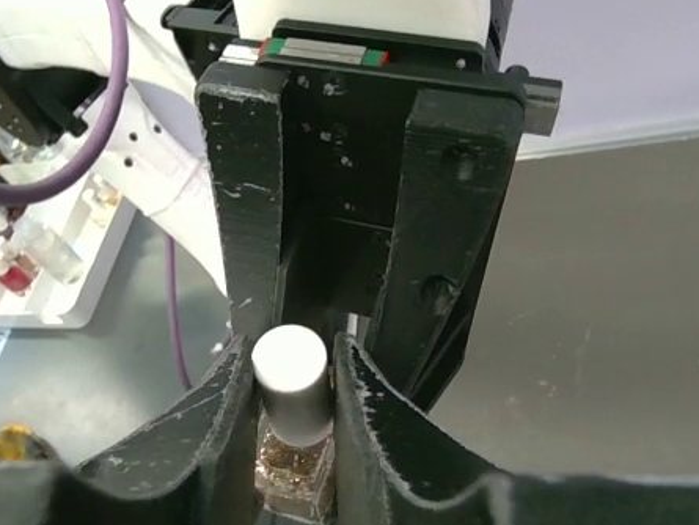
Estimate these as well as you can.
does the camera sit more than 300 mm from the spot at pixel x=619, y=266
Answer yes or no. Yes.
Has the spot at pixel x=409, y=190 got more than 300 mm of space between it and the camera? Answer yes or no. No.
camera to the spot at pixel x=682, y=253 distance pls Approx. 594 mm.
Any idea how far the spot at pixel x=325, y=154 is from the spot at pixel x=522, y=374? Approx. 463 mm.
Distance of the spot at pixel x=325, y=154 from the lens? Approx. 152 mm.
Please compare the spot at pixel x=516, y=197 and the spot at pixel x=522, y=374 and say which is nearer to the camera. The spot at pixel x=522, y=374.
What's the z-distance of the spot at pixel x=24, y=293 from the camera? Approx. 780 mm.
